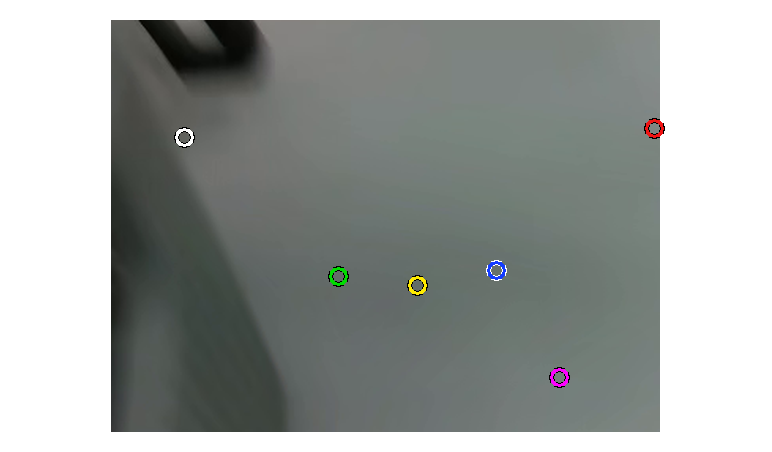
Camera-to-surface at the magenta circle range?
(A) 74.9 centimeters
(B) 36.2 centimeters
(B) 36.2 centimeters

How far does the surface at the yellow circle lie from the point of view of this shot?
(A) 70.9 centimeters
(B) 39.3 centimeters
(B) 39.3 centimeters

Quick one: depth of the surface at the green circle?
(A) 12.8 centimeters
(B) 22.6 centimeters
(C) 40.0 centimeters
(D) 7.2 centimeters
(C) 40.0 centimeters

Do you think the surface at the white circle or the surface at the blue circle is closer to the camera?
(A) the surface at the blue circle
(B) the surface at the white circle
(A) the surface at the blue circle

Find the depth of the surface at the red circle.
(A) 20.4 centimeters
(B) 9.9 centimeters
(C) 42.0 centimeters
(C) 42.0 centimeters

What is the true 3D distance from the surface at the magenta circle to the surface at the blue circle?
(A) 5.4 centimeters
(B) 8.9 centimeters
(A) 5.4 centimeters

